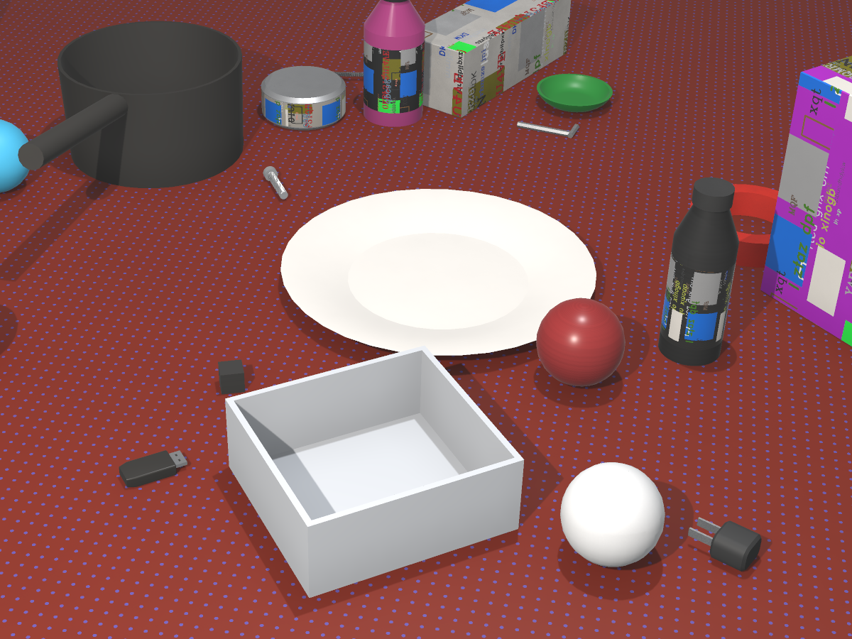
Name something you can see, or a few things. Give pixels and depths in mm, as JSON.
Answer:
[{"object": "block", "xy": [231, 376], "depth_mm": 1084}, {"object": "bin", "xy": [368, 459], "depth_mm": 1029}]

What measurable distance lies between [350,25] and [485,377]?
694 mm

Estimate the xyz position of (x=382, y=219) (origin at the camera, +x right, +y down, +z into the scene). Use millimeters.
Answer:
(-39, -89, 1294)

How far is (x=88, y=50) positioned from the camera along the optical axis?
141.1 centimetres

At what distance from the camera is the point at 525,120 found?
1491 mm

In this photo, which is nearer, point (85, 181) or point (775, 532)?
point (775, 532)

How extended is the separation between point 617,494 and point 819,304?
35.6 centimetres

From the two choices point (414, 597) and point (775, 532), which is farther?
point (775, 532)

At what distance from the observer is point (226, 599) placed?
36.01 inches

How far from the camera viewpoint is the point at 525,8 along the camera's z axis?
1554mm

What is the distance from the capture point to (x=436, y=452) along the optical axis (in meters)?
1.037

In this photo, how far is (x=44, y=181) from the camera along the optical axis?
4.448 feet

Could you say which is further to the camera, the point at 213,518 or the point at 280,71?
the point at 280,71

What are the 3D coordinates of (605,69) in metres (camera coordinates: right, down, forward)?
(0.196, -0.274, 1.602)

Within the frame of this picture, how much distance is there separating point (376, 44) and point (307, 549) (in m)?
0.670

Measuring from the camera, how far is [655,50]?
164.8 centimetres

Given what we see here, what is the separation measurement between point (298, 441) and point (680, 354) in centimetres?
31.1

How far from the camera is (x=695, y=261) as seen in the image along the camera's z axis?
1089 millimetres
